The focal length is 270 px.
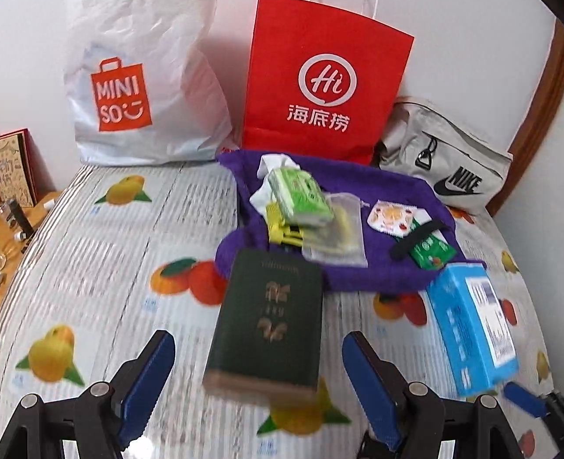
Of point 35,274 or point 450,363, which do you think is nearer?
point 35,274

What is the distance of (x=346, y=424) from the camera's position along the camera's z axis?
19.3 cm

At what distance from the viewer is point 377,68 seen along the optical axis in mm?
332

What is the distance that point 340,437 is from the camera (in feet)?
0.600

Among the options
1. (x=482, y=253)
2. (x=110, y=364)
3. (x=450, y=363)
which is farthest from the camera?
(x=482, y=253)

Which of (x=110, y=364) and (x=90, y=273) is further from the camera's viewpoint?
(x=90, y=273)

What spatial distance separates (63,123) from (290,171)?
1.808 ft

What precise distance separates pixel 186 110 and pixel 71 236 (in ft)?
0.719

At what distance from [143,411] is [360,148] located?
0.456 metres

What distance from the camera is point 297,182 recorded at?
0.293 m

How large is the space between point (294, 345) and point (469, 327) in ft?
0.704

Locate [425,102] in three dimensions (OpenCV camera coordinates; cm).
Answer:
(25.5, -23.0, 38.9)

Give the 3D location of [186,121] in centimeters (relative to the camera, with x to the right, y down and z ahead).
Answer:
(-12.3, -14.9, 32.5)

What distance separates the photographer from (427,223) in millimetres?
355

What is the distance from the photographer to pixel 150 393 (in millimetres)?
72

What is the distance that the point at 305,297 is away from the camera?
0.679ft

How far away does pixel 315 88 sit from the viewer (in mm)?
362

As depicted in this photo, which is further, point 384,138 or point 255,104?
point 384,138

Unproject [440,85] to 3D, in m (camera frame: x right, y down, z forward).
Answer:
(0.349, -0.325, 0.455)

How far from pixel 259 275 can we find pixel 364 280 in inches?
5.04

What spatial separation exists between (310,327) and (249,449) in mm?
117

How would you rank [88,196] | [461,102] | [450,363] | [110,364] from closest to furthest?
[110,364] → [450,363] → [88,196] → [461,102]

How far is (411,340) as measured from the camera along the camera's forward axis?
268 millimetres
